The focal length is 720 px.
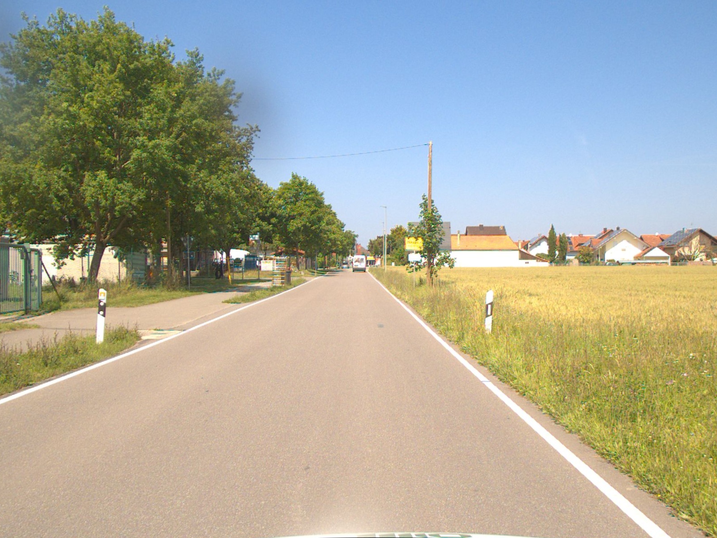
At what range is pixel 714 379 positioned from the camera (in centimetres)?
807

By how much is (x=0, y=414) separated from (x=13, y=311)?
13861 millimetres

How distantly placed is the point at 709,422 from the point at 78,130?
3195cm

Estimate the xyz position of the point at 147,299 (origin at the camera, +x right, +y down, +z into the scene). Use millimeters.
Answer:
(-8320, 1137, 28771)

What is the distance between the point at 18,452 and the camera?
596 cm

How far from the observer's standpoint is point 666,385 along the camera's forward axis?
779 cm

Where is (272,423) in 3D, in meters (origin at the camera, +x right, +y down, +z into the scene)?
(-0.83, 1.44, 7.06)

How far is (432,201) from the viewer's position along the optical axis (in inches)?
1490

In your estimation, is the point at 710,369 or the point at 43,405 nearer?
the point at 710,369

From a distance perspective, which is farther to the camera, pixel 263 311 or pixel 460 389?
pixel 263 311

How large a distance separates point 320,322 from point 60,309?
29.1ft

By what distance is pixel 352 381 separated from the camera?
9.73 meters

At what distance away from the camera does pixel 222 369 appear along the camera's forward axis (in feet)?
35.5

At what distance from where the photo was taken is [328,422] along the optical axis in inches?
280

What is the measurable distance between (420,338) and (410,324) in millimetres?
3726

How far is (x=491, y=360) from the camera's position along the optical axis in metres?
11.1

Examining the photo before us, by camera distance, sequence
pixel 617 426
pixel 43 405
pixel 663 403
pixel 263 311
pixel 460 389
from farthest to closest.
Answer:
1. pixel 263 311
2. pixel 460 389
3. pixel 43 405
4. pixel 663 403
5. pixel 617 426

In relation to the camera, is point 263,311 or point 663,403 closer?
point 663,403

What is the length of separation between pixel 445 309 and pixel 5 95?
2734cm

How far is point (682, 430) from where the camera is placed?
6.08 m

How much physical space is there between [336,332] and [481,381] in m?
7.00

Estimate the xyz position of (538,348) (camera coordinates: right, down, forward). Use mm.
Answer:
(2634, 1104, 10525)

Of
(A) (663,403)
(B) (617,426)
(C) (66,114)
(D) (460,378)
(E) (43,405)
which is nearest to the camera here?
(B) (617,426)
